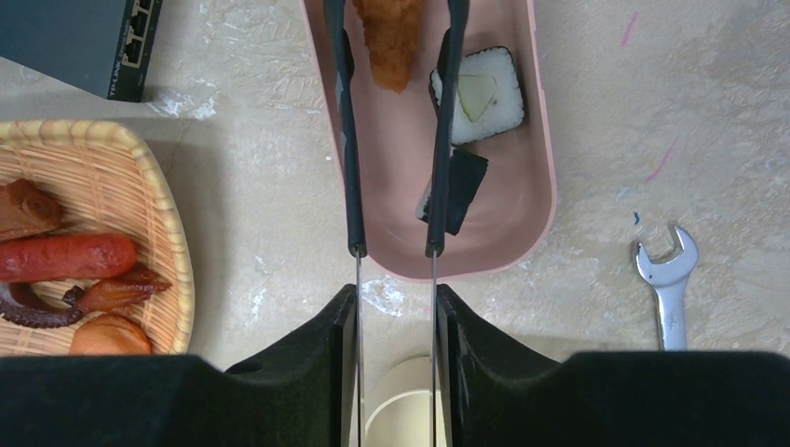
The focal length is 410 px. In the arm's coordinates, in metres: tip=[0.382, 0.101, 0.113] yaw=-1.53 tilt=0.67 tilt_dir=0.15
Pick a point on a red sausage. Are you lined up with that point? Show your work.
Red sausage: at (77, 256)
Where the gripper would land, going straight down: (410, 256)
Offset right in the image ≈ -0.184 m
Offset up in the image ≈ -0.001 m
Image right, in the arm's axes = (cos(yaw), sin(yaw)) = (cos(-1.53), sin(-1.53)) = (0.041, -0.999)
Image up, in the arm's axes = (-sin(yaw), cos(yaw)) = (0.999, 0.041)
Move = offset right × image right + offset up × image up = -0.184 × (0.041, -0.999) + (-0.001) × (0.999, 0.041) = (-0.009, 0.184) m
Target = tip + move = (0.382, 0.101) + (-0.009, 0.184) = (0.373, 0.285) m
Distance to move = √((-0.009)² + 0.184²) = 0.184 m
Lined up (within 0.02 m)? 0.184 ≥ 0.02, so no
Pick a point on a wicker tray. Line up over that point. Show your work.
Wicker tray: at (86, 160)
Where the gripper would land, going straight down: (410, 256)
Offset right in the image ≈ -0.180 m
Offset up in the image ≈ 0.052 m
Image right, in the arm's axes = (cos(yaw), sin(yaw)) = (cos(-1.53), sin(-1.53)) = (0.041, -0.999)
Image up, in the arm's axes = (-sin(yaw), cos(yaw)) = (0.999, 0.041)
Move = offset right × image right + offset up × image up = -0.180 × (0.041, -0.999) + 0.052 × (0.999, 0.041) = (0.045, 0.182) m
Target = tip + move = (0.382, 0.101) + (0.045, 0.182) = (0.427, 0.283) m
Distance to move = √(0.045² + 0.182²) = 0.187 m
Lined up before the move (within 0.02 m)? 0.187 ≥ 0.02, so no
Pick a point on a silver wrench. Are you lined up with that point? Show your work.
Silver wrench: at (667, 274)
Where the gripper would land, going straight down: (410, 256)
Offset right in the image ≈ 0.149 m
Offset up in the image ≈ -0.011 m
Image right, in the arm's axes = (cos(yaw), sin(yaw)) = (cos(-1.53), sin(-1.53)) = (0.041, -0.999)
Image up, in the arm's axes = (-sin(yaw), cos(yaw)) = (0.999, 0.041)
Move = offset right × image right + offset up × image up = 0.149 × (0.041, -0.999) + (-0.011) × (0.999, 0.041) = (-0.005, -0.149) m
Target = tip + move = (0.382, 0.101) + (-0.005, -0.149) = (0.377, -0.048) m
Distance to move = √((-0.005)² + (-0.149)²) = 0.149 m
Lined up (within 0.02 m)? 0.149 ≥ 0.02, so no
